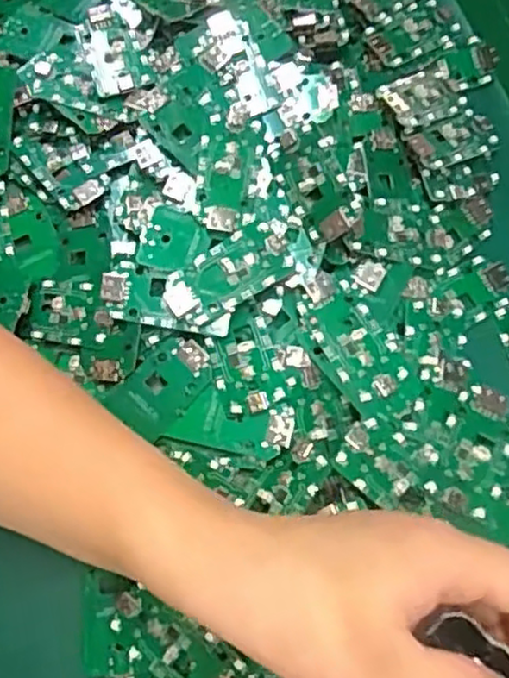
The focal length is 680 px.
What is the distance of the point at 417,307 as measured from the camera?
1.122 ft

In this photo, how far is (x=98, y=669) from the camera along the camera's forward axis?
303 millimetres

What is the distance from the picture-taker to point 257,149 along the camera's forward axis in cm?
34.6

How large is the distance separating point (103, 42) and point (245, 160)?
0.11 m

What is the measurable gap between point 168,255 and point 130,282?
2.3cm

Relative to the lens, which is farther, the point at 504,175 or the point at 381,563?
the point at 504,175

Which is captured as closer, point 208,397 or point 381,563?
point 381,563

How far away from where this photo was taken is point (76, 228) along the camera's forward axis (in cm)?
35.2

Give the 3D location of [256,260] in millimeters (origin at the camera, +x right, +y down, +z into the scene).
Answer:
(1, -39, 330)

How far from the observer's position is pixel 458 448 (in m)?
0.32

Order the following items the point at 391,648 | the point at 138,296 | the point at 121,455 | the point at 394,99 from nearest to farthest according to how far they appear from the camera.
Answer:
the point at 391,648 < the point at 121,455 < the point at 138,296 < the point at 394,99

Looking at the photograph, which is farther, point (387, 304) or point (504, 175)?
point (504, 175)

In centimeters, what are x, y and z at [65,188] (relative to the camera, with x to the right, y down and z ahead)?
(-10.2, -8.1, 35.6)

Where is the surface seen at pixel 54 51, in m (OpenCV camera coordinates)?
(-0.111, -0.160, 0.362)

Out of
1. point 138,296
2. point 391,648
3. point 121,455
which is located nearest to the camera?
point 391,648

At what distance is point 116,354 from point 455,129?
223 millimetres

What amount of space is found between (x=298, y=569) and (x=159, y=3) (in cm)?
32.2

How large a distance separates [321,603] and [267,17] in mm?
310

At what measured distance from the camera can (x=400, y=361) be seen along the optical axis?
0.34m

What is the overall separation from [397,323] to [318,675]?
0.18 meters

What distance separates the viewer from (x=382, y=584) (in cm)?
21.3

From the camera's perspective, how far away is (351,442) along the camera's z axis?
31.1 cm

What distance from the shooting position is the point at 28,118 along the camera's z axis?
366mm
